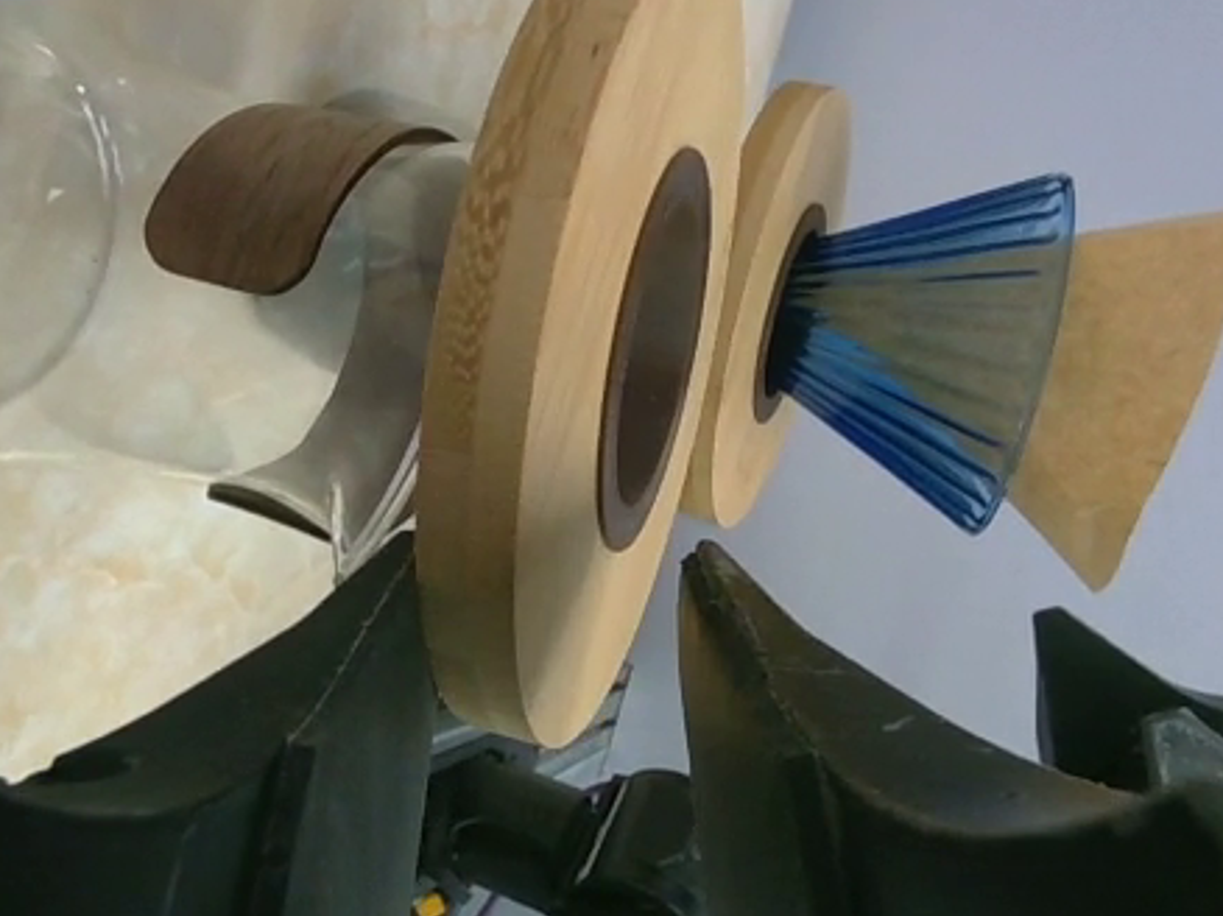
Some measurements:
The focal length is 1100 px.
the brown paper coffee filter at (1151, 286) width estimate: 3.0 centimeters
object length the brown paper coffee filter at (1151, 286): 8.2 centimeters
